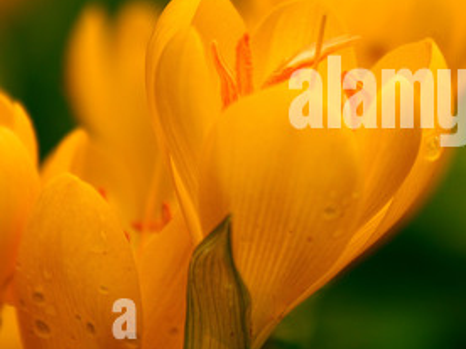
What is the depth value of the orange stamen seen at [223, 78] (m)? 0.242 m
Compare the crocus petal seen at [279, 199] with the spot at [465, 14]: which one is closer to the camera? the crocus petal seen at [279, 199]
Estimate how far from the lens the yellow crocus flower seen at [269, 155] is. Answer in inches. 9.2 in
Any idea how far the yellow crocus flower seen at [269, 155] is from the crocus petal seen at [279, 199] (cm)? 0.7 cm
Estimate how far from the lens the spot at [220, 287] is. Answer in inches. 9.3 in
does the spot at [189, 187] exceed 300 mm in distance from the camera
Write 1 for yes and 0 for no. 0
